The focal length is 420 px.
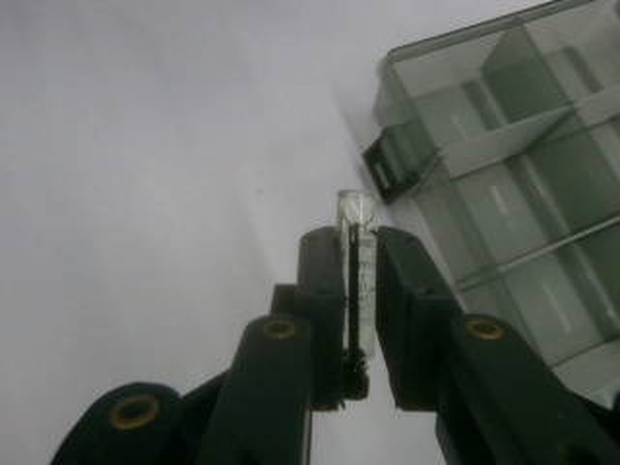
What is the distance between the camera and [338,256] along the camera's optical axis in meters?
0.085

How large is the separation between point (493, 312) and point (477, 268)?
1.8 cm

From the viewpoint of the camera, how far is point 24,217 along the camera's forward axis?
18.7cm

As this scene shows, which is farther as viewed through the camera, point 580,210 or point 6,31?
point 6,31

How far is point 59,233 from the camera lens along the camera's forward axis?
0.610 ft

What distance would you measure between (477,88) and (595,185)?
0.251ft

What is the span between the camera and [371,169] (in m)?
0.195

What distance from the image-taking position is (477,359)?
6.0 cm

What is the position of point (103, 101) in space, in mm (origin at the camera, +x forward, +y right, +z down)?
(204, -99, -63)

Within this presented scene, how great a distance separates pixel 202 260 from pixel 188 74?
0.312 feet

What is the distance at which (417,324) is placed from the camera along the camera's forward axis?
0.072 meters

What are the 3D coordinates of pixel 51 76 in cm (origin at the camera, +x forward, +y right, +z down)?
(20.6, -12.6, -7.6)

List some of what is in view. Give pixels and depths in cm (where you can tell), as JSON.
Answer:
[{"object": "small clear glass-like tube", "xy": [357, 266]}, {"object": "smoky translucent plastic organiser box", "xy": [576, 194], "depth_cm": 18.2}, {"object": "black latch", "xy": [388, 167], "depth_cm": 18.2}, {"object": "white table", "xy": [119, 194], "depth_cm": 19.2}]

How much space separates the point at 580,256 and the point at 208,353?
172mm

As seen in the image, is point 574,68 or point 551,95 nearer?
point 551,95

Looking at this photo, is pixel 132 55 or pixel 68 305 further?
pixel 132 55

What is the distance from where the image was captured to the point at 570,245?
0.192 meters

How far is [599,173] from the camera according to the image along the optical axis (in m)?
0.166
